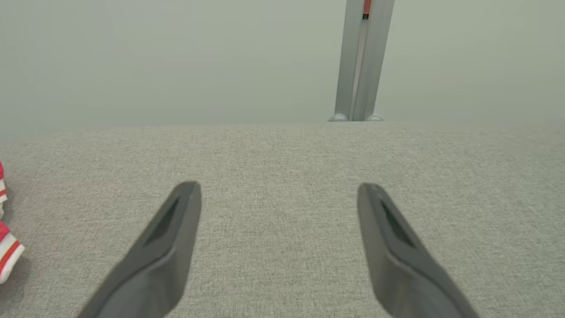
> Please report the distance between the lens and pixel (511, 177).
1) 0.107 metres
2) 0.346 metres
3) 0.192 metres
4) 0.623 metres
2
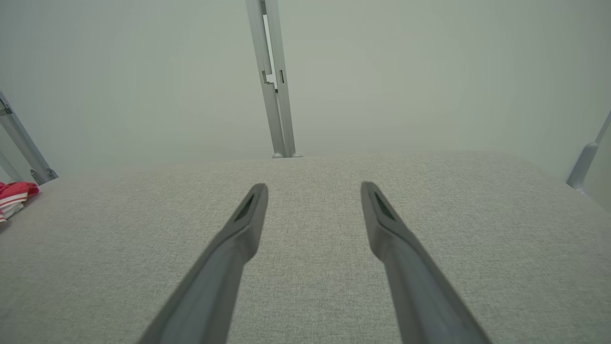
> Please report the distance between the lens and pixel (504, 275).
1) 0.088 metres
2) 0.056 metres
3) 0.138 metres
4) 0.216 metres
4
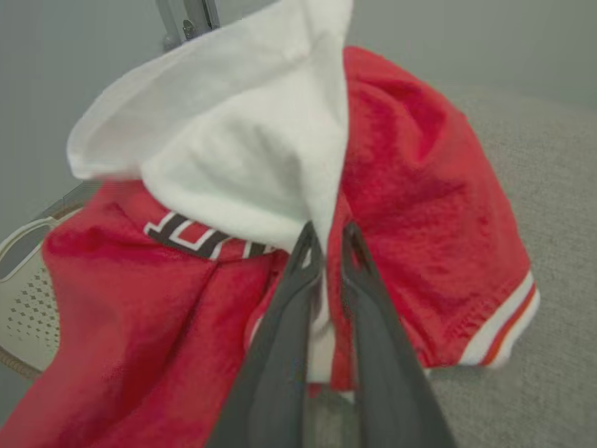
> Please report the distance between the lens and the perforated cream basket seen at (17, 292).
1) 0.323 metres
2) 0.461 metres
2
